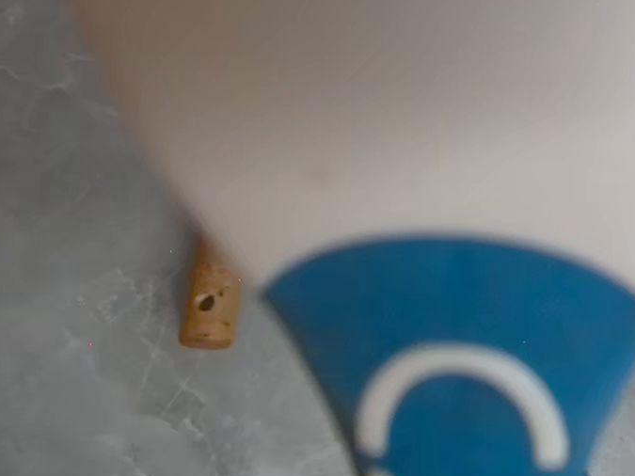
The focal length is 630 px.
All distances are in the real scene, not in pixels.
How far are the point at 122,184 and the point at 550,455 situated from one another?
27.8cm

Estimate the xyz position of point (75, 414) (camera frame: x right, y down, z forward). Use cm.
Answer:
(-9.1, 6.3, 30.2)

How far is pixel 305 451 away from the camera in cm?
30.8

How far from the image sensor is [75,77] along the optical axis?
314 mm

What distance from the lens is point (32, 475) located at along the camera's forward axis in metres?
0.299

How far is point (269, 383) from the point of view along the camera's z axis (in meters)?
0.309

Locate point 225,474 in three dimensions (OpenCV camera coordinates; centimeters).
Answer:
(-3.3, 9.0, 30.5)

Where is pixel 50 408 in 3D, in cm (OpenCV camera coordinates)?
(-10.0, 6.0, 30.2)

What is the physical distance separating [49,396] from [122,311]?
38 millimetres

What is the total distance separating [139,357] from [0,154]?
10.0 centimetres

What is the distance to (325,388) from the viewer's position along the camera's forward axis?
60 millimetres

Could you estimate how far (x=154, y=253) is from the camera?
0.309m

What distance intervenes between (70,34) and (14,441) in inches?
6.30

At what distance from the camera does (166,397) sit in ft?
1.002

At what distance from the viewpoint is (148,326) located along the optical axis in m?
0.307

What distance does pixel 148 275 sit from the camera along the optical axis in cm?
30.9
